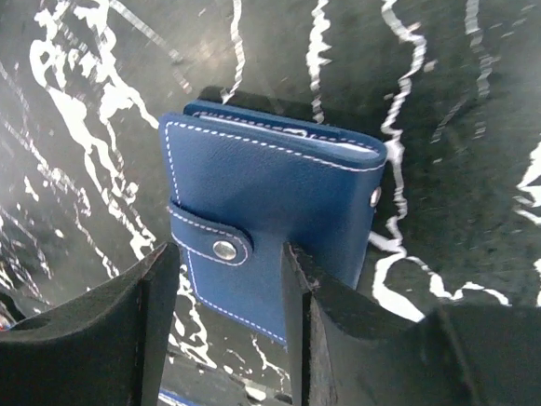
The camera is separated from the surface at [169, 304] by 124 millimeters.
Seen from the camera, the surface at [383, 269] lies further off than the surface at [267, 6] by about 41 millimeters.
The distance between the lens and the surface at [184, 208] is 157 millimeters.
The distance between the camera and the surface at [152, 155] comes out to 174 millimeters.
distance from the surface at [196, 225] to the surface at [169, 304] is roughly 39 millimeters
